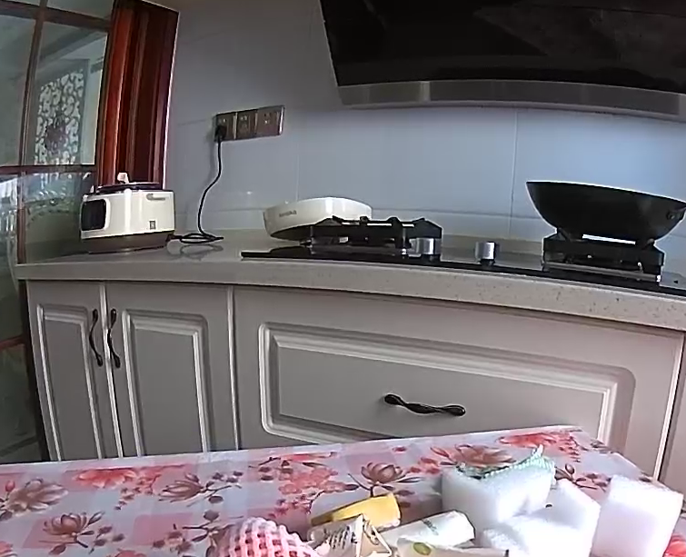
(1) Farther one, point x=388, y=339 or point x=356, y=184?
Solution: point x=356, y=184
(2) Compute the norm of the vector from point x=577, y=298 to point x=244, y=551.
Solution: 53.7 cm
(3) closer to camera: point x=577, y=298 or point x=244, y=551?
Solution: point x=244, y=551
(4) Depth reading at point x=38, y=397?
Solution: 139.8 cm
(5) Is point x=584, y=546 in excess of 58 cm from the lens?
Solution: no
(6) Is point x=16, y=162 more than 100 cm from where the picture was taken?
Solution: yes
